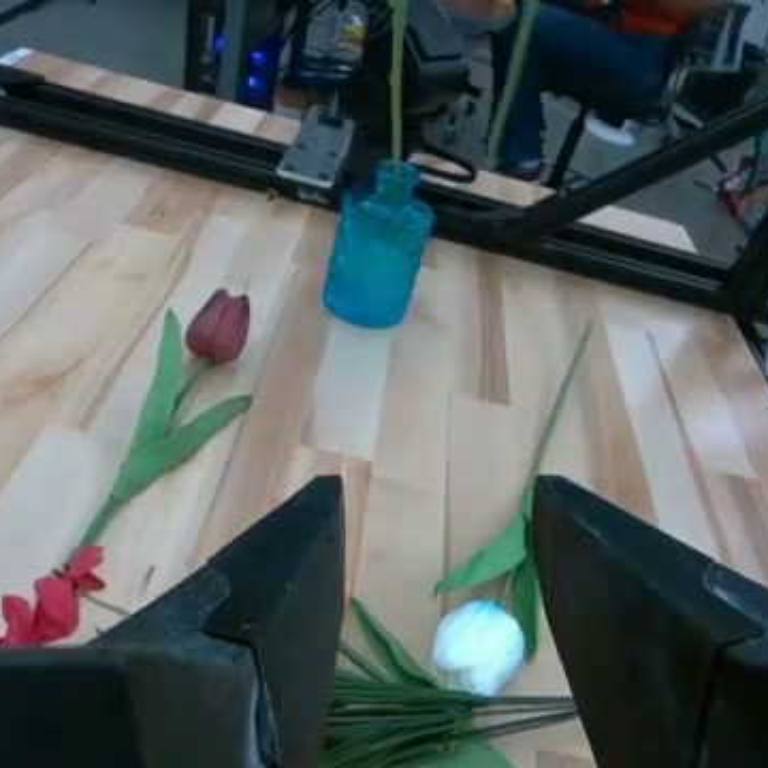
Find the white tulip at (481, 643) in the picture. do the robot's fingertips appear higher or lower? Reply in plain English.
In the picture, the robot's fingertips appear higher than the white tulip at (481, 643).

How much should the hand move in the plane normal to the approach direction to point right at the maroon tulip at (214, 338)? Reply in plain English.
Move 0.107 m left and 0.055 m down.

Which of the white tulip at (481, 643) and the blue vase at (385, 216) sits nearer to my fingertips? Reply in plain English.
That would be the white tulip.

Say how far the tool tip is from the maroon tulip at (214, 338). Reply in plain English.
The maroon tulip at (214, 338) is 0.323 m away.

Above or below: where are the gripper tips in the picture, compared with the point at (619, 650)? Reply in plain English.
In the picture, the gripper tips are above the point at (619, 650).

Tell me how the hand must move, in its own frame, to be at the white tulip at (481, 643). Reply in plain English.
You'd move 0.034 m right, 0.146 m down and 0.144 m forward.

